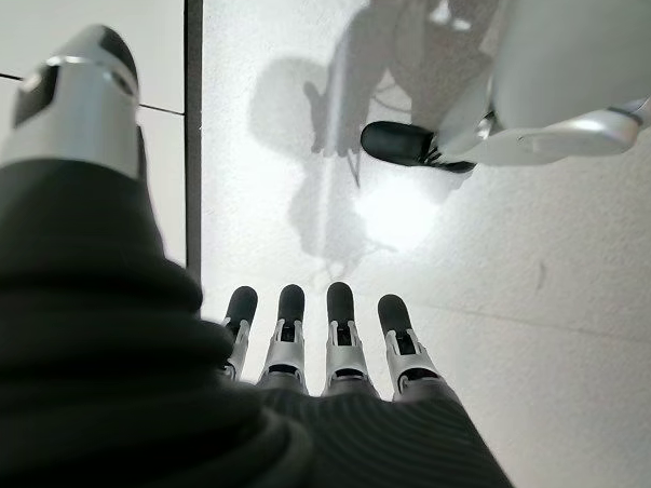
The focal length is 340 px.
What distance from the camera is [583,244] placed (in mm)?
591

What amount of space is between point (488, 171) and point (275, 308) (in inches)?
17.39

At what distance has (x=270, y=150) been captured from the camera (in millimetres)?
581

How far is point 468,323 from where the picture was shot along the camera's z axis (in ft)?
2.106

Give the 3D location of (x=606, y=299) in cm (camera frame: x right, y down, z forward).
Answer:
(45.8, 9.0, 60.9)

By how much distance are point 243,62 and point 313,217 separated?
285 mm

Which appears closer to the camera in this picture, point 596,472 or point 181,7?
point 181,7

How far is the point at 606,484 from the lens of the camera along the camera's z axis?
0.703 m

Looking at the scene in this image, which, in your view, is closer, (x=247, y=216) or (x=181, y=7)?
(x=181, y=7)

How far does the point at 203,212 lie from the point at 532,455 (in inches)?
30.22

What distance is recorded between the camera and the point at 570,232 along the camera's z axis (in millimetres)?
589

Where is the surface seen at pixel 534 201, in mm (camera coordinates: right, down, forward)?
(337, -70, 582)

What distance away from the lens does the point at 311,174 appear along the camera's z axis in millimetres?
589

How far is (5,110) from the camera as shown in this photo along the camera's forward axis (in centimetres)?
26.5

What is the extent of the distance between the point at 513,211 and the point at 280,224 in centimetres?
39.3

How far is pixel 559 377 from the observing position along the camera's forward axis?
2.143 ft

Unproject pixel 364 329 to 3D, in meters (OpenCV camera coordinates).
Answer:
(0.073, 0.164, 0.663)

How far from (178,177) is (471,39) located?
1.632 ft

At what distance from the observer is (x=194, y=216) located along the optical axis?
23.52 inches

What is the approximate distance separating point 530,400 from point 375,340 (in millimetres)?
292

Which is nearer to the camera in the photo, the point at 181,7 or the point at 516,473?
the point at 181,7
